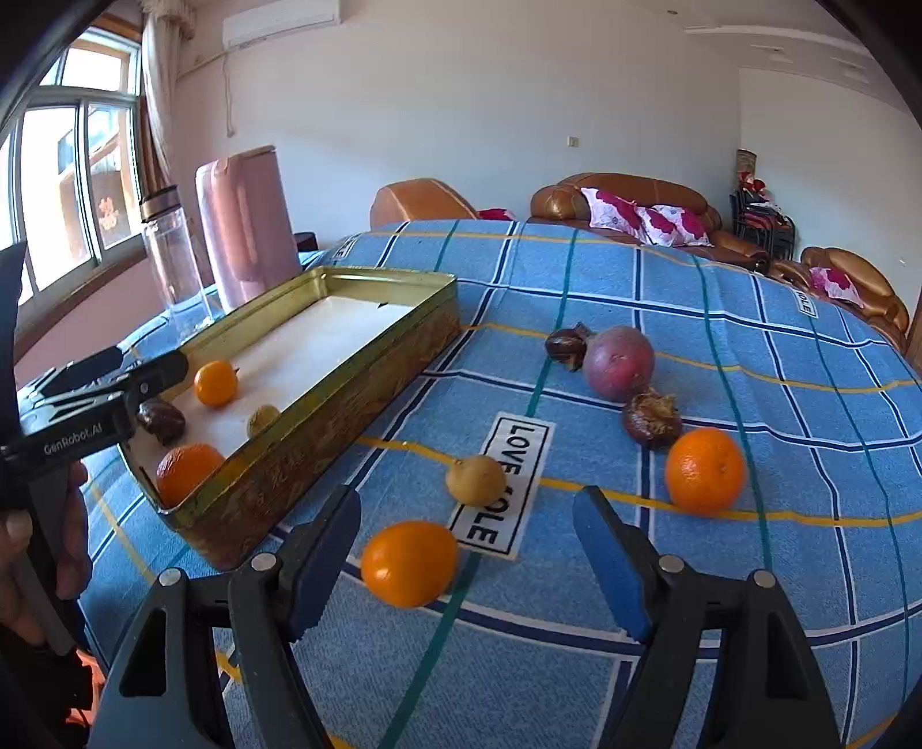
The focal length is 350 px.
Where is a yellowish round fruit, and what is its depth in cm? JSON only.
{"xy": [476, 480], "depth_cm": 16.4}
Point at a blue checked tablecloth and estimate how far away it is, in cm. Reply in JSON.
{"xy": [725, 543], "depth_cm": 13.5}
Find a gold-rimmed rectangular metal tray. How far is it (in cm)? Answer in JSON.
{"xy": [323, 438], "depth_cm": 19.0}
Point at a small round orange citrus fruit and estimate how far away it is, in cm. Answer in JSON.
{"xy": [411, 563], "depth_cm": 12.1}
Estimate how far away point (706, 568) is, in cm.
12.7
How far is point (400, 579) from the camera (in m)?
0.119
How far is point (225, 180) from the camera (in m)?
0.268
